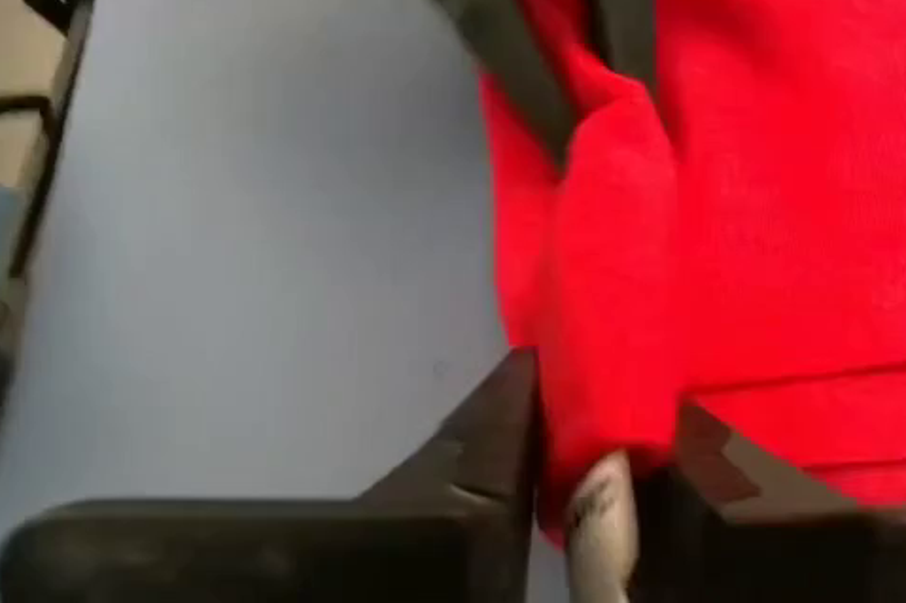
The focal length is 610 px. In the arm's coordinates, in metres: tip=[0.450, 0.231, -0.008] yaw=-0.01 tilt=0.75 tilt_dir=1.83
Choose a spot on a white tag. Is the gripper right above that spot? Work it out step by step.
White tag: at (592, 513)
Where the gripper would land: (570, 368)
Error right in the picture ≈ 0.006 m
Error up in the picture ≈ -0.023 m
Picture right, in the arm's axes = (cos(yaw), sin(yaw)) = (cos(-0.01), sin(-0.01)) = (1.000, -0.010)
Picture up, in the arm's axes = (-sin(yaw), cos(yaw)) = (0.010, 1.000)
Move = error right × picture right + error up × picture up = 0.006 × (1.000, -0.010) + (-0.023) × (0.010, 1.000) = (0.006, -0.023) m
Goal = tip + move = (0.450, 0.231) + (0.006, -0.023) = (0.456, 0.208) m
Length of the move = √(0.006² + (-0.023)²) = 0.024 m
Lined up (within 0.02 m)? 0.024 ≥ 0.02, so no
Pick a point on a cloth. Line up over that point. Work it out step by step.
Cloth: at (812, 171)
Where the gripper would land: (570, 368)
Error right in the picture ≈ 0.046 m
Error up in the picture ≈ 0.035 m
Picture right, in the arm's axes = (cos(yaw), sin(yaw)) = (cos(-0.01), sin(-0.01)) = (1.000, -0.010)
Picture up, in the arm's axes = (-sin(yaw), cos(yaw)) = (0.010, 1.000)
Move = error right × picture right + error up × picture up = 0.046 × (1.000, -0.010) + 0.035 × (0.010, 1.000) = (0.046, 0.035) m
Goal = tip + move = (0.450, 0.231) + (0.046, 0.035) = (0.496, 0.266) m
Length of the move = √(0.046² + 0.035²) = 0.058 m
Already lined up (within 0.02 m)? 0.058 ≥ 0.02, so no
